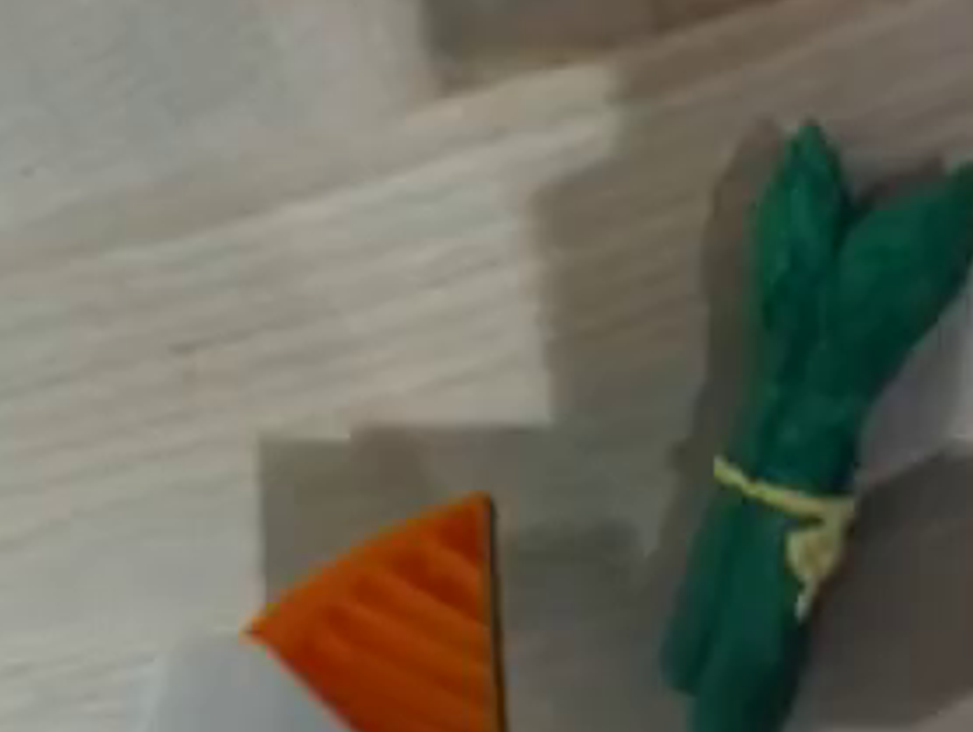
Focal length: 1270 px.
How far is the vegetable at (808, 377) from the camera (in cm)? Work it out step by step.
Actual span ≈ 8.5 cm
Edge pixels: (683, 690), (880, 199)
Span in the image = √((880 - 683)² + (690 - 199)²) = 529 px
Distance from the camera = focal length · actual span / span in the image = 1270 · 8.5 / 529 = 20.4 cm
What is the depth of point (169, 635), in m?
0.229
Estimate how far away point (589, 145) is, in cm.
20.2
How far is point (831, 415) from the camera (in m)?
0.196
